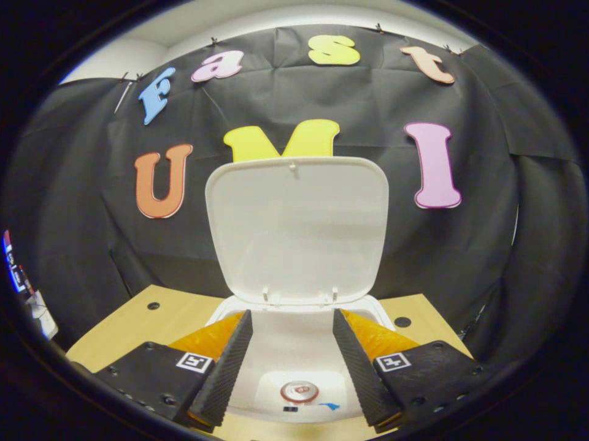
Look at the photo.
Input: So how far away from us is the spot at pixel 153,163 in this picture? In cm, please. Roughly is fine.
Output: ~59 cm.
Input: Depth of the spot at pixel 263,198 from the viewer? In cm, please. Roughly is fine.
Output: ~20 cm.
Input: what depth is the spot at pixel 348,281 at
In cm, please. Roughly is fine.
Output: ~23 cm.
Input: What's the as-the-crow-flies distance from the spot at pixel 153,163 to the spot at pixel 348,281? In cm, please. Roughly is fine.
Output: ~79 cm.
Input: Depth estimate for the spot at pixel 238,108, please. In cm, please. Roughly is fine.
Output: ~53 cm.
Input: Checking: how far is the spot at pixel 196,286 from my camera right now? In cm, please. Roughly is fine.
Output: ~65 cm.
